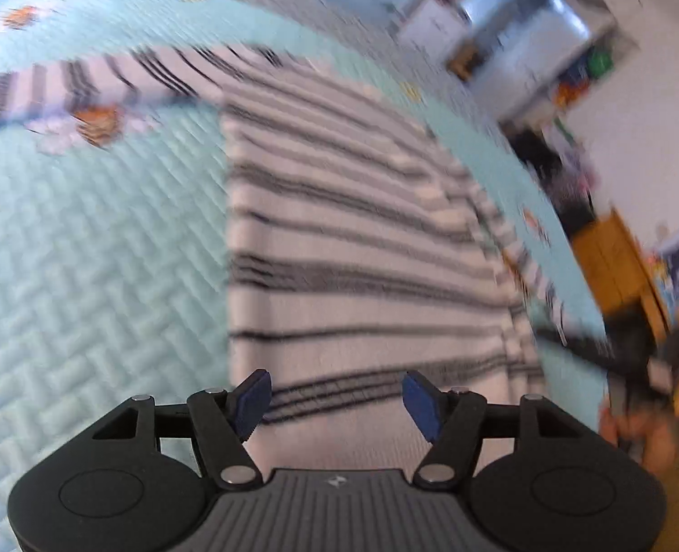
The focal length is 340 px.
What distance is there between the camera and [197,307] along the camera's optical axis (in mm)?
193

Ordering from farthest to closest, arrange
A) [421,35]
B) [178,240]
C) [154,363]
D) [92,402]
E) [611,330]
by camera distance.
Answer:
[421,35]
[611,330]
[178,240]
[154,363]
[92,402]

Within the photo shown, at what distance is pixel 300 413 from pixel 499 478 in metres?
0.137

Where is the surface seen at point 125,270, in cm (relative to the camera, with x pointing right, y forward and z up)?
(-13.2, 17.7, 0.5)

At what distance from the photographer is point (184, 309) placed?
188 millimetres

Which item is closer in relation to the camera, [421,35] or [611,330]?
[611,330]

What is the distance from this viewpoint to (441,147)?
549mm

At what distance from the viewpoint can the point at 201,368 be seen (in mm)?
174

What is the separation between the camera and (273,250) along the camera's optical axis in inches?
8.77

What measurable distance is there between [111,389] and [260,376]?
0.320 feet

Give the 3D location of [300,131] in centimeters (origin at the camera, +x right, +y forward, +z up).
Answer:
(-4.1, 32.5, 15.1)

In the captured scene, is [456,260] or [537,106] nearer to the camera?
[456,260]

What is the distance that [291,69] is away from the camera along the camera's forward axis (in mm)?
417

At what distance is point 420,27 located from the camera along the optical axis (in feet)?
6.028

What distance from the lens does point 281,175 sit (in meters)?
0.270

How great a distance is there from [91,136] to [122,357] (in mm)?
197

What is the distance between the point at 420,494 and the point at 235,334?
14.4 cm

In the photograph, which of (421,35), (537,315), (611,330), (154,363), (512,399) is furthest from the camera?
(421,35)

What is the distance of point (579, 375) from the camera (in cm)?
43.1

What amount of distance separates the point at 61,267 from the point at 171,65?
270 mm

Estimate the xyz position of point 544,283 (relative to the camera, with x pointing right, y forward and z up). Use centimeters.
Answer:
(36.1, 51.1, -1.0)

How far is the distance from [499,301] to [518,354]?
69 mm

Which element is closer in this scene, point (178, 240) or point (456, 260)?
point (178, 240)
